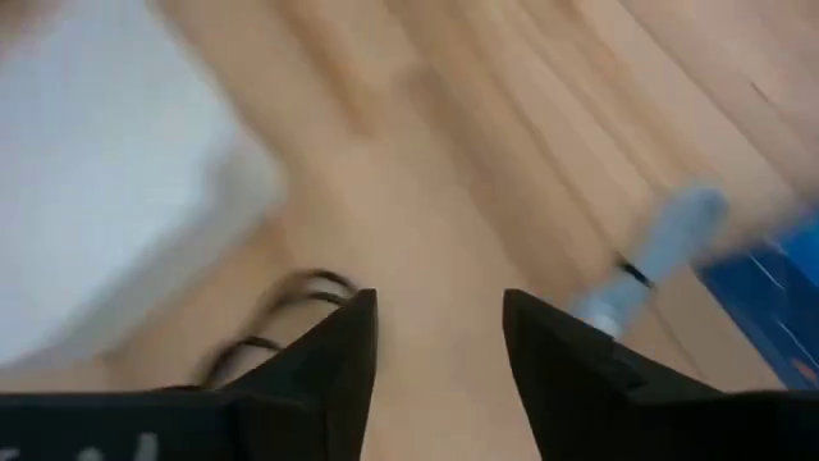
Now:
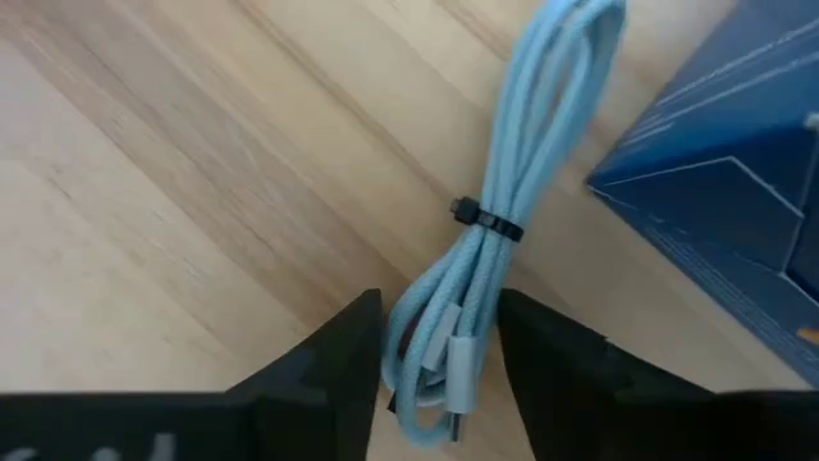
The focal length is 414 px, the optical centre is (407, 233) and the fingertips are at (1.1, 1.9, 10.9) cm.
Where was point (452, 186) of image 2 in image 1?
[614, 241]
